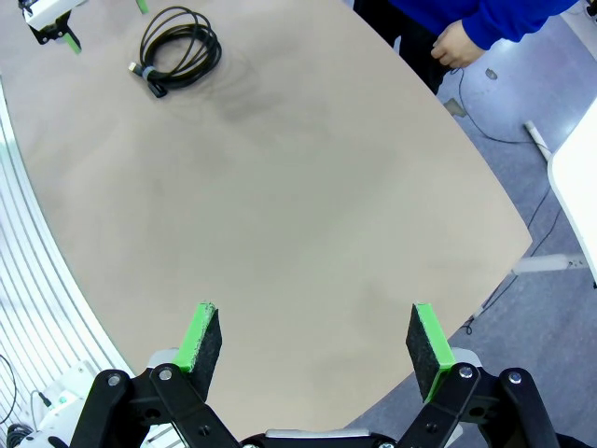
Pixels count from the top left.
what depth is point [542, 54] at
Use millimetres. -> 1726
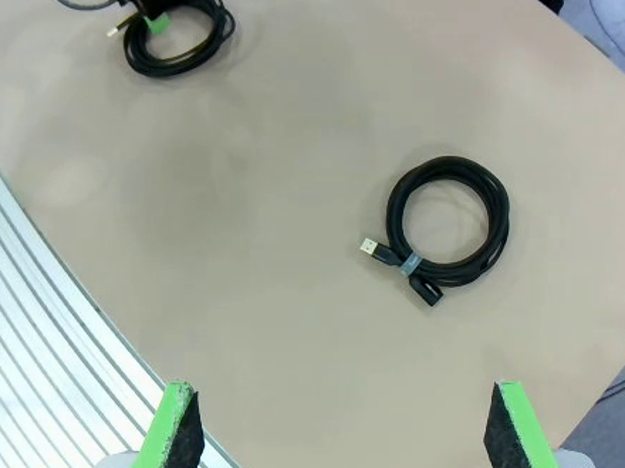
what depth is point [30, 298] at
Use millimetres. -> 648
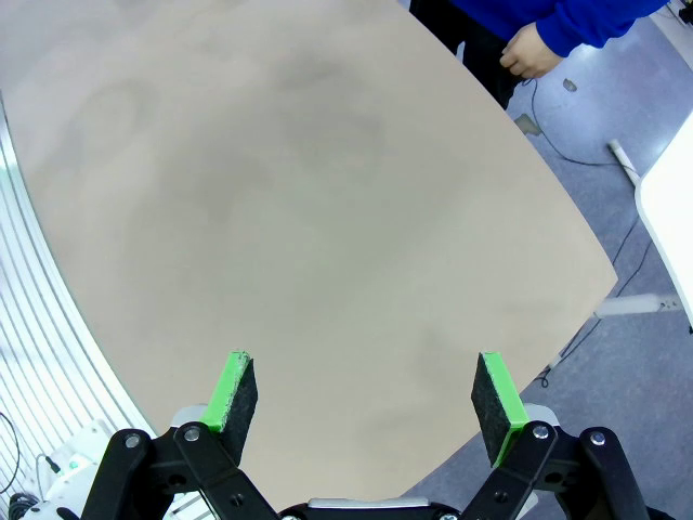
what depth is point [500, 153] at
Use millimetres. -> 479
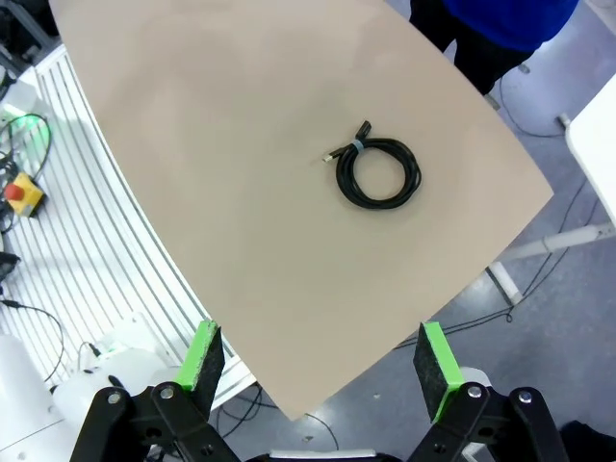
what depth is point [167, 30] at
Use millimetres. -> 564
